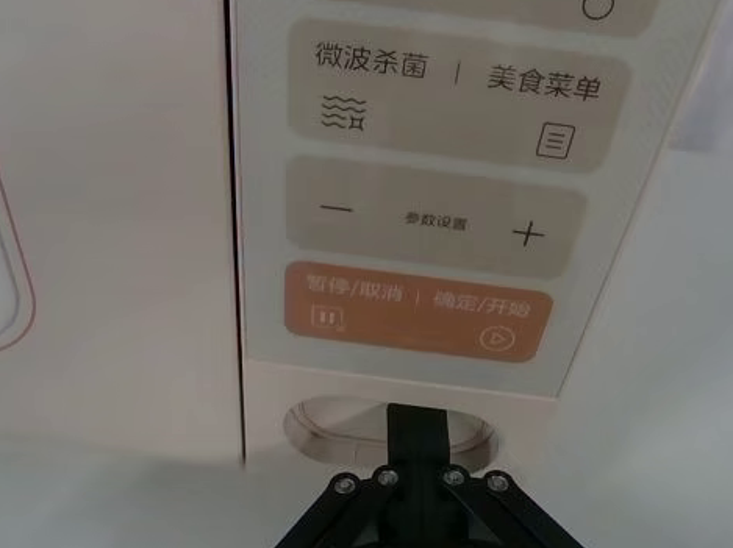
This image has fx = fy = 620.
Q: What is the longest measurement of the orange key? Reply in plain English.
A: End to end, the orange key spans about 0.058 metres.
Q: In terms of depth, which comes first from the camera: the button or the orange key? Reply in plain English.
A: Between the button and the orange key, the one that comes first in depth is the orange key.
